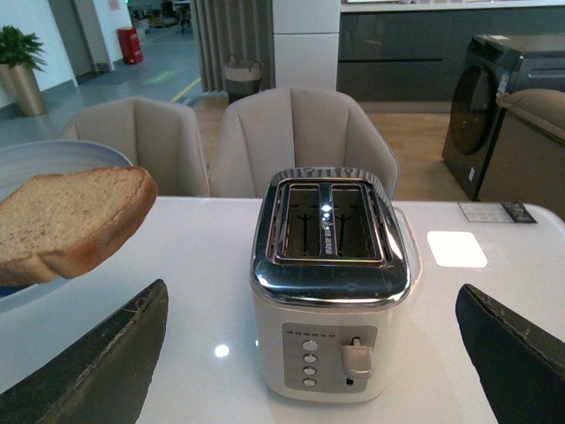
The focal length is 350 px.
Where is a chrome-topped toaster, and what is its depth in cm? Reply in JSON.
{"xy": [334, 273], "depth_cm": 31.5}
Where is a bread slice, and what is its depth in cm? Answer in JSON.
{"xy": [64, 223], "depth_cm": 23.3}
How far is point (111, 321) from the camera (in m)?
0.080
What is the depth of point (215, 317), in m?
0.519
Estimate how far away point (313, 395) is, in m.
0.381
